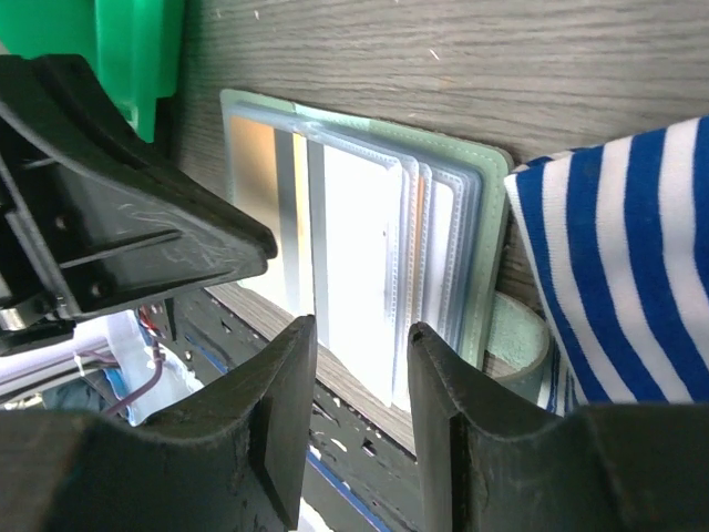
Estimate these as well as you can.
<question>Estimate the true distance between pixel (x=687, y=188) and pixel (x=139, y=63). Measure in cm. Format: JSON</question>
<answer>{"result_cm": 24}</answer>
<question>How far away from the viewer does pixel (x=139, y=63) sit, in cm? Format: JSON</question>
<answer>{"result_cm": 23}</answer>
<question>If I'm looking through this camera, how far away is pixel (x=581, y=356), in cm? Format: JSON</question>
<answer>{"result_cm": 10}</answer>
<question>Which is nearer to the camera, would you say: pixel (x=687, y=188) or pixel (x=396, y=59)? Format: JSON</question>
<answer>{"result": "pixel (x=687, y=188)"}</answer>
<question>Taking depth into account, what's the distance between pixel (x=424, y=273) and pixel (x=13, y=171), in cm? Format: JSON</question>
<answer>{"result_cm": 15}</answer>
